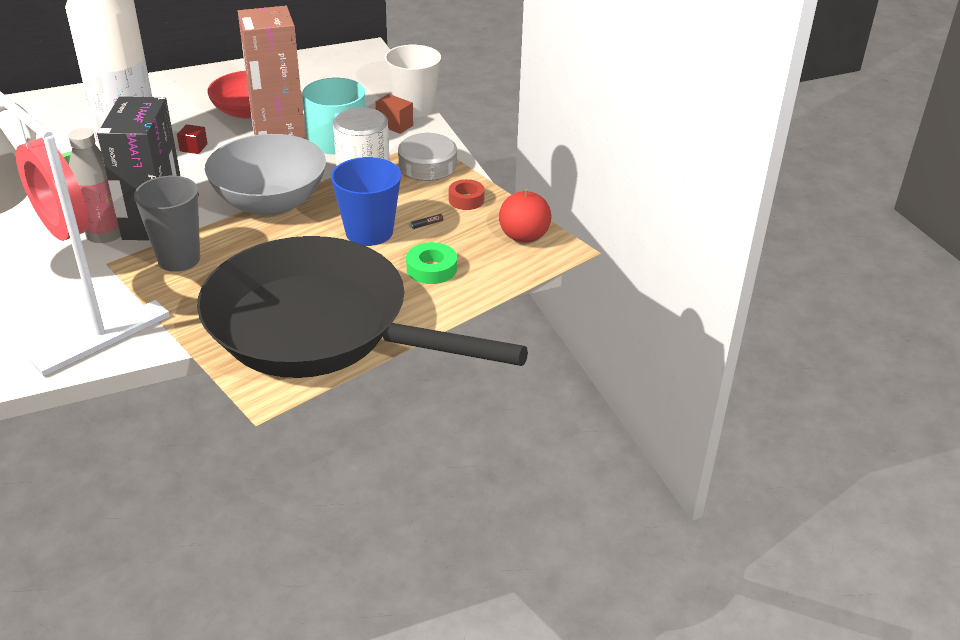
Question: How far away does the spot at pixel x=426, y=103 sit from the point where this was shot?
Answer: 168 centimetres

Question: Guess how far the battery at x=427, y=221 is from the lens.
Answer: 145 centimetres

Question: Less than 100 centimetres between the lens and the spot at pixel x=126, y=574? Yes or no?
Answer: no

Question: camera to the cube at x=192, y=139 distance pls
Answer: 158 centimetres

